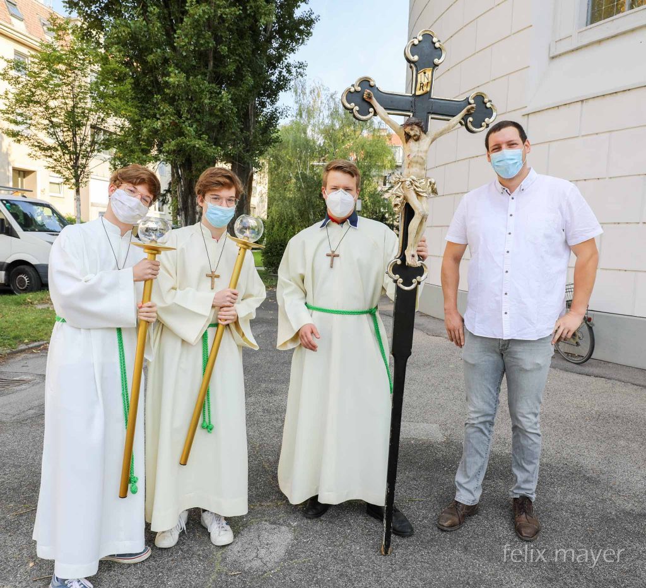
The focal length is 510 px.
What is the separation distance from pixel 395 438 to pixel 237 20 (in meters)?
12.7

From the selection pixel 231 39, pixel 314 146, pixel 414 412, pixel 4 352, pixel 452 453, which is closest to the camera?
pixel 452 453

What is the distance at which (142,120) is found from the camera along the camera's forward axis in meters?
12.4

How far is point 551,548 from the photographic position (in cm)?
277

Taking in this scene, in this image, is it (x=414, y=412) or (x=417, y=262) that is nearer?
(x=417, y=262)

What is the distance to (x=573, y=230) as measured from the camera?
277 centimetres

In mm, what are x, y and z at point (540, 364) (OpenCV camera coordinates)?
(1202, 392, 2811)

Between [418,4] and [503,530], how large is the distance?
39.0ft

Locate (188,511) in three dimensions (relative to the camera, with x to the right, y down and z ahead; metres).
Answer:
(-0.82, 1.32, 3.09)

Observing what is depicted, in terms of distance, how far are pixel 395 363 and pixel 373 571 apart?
3.41 feet

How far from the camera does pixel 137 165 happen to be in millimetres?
2645

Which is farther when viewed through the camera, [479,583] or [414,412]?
[414,412]

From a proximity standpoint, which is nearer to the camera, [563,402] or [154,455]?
[154,455]

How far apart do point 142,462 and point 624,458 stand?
349 centimetres

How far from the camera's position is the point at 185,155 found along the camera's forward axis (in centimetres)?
1255

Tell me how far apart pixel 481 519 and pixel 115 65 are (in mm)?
12917

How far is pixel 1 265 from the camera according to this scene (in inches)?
436

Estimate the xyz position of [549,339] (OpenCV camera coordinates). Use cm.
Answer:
(126, 25, 283)

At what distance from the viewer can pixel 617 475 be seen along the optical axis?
142 inches

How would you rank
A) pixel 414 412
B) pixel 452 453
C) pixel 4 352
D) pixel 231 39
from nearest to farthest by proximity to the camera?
pixel 452 453, pixel 414 412, pixel 4 352, pixel 231 39

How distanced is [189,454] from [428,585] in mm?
1376

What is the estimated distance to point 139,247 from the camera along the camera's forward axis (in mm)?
2613

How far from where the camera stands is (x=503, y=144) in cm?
278
